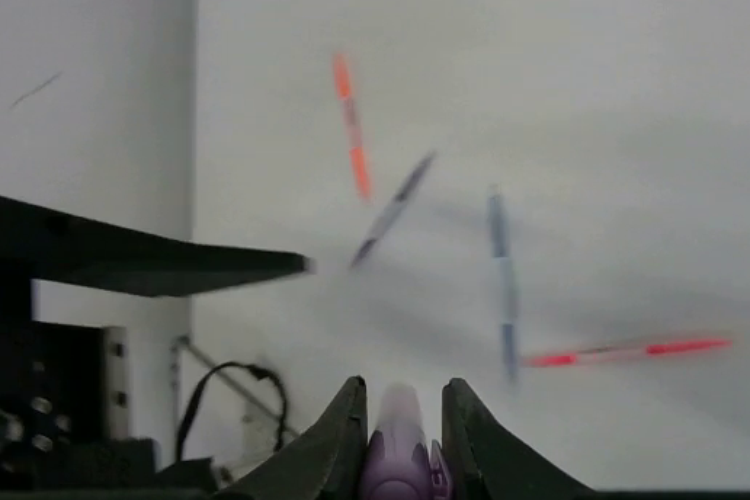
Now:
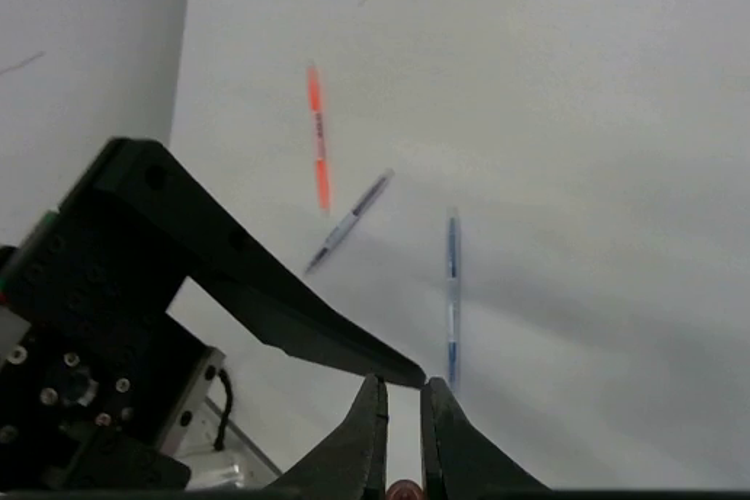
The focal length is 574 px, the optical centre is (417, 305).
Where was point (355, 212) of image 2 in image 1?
[400, 198]
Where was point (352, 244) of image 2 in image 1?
[398, 232]
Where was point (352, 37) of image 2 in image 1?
[377, 15]
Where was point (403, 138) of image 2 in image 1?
[443, 115]
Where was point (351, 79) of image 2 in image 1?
[380, 60]
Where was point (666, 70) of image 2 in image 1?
[736, 5]
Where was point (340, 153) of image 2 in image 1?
[376, 138]
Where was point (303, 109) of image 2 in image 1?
[332, 98]
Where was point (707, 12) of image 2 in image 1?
out of view
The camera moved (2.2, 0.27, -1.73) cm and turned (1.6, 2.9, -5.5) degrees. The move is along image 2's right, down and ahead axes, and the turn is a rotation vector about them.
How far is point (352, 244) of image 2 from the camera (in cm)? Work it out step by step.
Match in image 1: (398, 232)
Lens distortion: small
Corrected for the turn = (398, 232) rotated by (-1.6, -2.9, 5.5) degrees = (375, 245)
Parallax in x = 375 - 352 = 23 px
Pixels from centre = 375 - 417 = -42 px
Depth = (focal length × move right - pixels from centre × move ahead) / parallax = (574 × 2.2 - (-42) × (-1.73)) / 23 = (1262.8 - 72.66) / 23 = 1190.14 / 23 = 51.7 cm
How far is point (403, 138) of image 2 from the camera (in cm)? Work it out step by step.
Match in image 1: (443, 115)
Lens distortion: small
Corrected for the turn = (443, 115) rotated by (-1.6, -2.9, 5.5) degrees = (431, 135)
Parallax in x = 431 - 403 = 28 px
Pixels from centre = 431 - 417 = 14 px
Depth = (focal length × move right - pixels from centre × move ahead) / parallax = (574 × 2.2 - 14 × (-1.73)) / 28 = (1262.8 - (-24.22)) / 28 = 1287.02 / 28 = 46.0 cm
